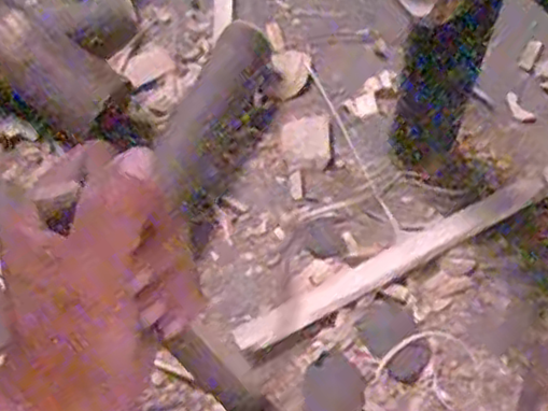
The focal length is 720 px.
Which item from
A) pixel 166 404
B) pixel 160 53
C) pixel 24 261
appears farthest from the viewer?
pixel 160 53

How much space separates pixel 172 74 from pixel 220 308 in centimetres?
27.5

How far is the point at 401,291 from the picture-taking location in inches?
25.55

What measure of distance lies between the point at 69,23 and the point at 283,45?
0.23m

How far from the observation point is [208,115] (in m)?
0.73

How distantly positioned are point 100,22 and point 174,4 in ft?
0.29

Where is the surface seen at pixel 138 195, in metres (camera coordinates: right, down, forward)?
(-0.133, -0.010, 0.708)

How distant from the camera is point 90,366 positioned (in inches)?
25.28

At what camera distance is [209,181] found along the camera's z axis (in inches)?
28.06

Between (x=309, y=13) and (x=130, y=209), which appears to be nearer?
(x=130, y=209)

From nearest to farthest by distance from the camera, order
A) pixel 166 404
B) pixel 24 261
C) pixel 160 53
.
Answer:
pixel 166 404 → pixel 24 261 → pixel 160 53

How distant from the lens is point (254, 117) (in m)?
0.73

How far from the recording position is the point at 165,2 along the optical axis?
802 millimetres

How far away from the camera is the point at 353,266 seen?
2.168 feet

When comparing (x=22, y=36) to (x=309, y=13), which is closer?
(x=22, y=36)

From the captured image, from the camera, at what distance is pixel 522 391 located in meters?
0.61

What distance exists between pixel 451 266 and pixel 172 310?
25.9cm

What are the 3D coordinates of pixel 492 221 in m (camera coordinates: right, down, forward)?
(0.207, 0.015, 0.677)

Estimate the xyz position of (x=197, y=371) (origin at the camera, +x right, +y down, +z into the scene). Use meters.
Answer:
(-0.067, 0.146, 0.632)

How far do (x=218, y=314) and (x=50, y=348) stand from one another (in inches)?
6.07

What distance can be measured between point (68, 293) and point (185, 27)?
326 mm

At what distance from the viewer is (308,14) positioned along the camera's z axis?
791mm
